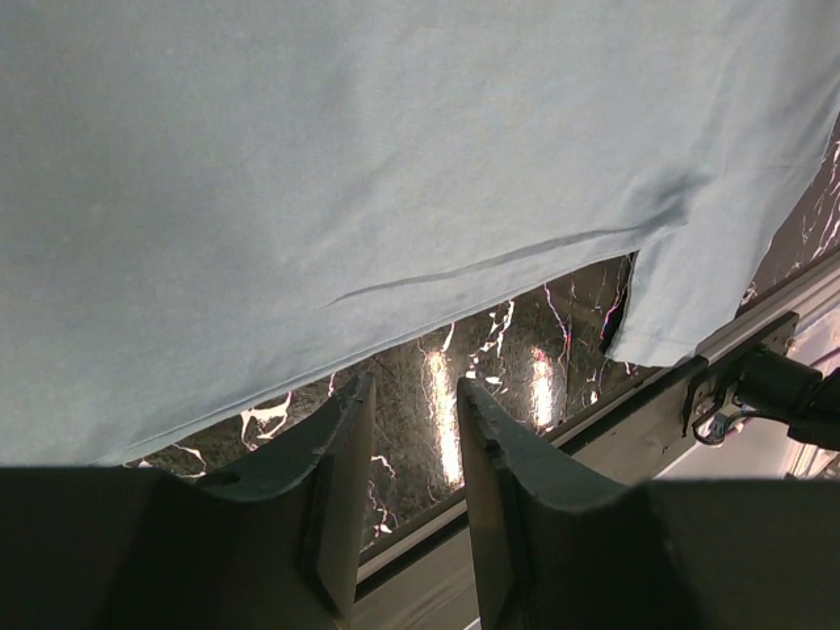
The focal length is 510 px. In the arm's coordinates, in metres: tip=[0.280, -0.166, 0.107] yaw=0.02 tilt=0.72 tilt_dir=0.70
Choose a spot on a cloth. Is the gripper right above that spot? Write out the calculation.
Cloth: pixel (257, 193)
Where the gripper would land: (291, 285)
Error right in the picture ≈ -0.010 m
Error up in the picture ≈ 0.041 m
Picture right, in the arm's axes = (cos(yaw), sin(yaw)) = (cos(0.02), sin(0.02)) = (1.000, 0.020)
Picture up, in the arm's axes = (-sin(yaw), cos(yaw)) = (-0.020, 1.000)
Move = error right × picture right + error up × picture up = -0.010 × (1.000, 0.020) + 0.041 × (-0.020, 1.000) = (-0.011, 0.041) m
Target = tip + move = (0.280, -0.166) + (-0.011, 0.041) = (0.269, -0.125) m
Distance to move = √((-0.011)² + 0.041²) = 0.042 m
Lined up (within 0.02 m)? 0.042 ≥ 0.02, so no
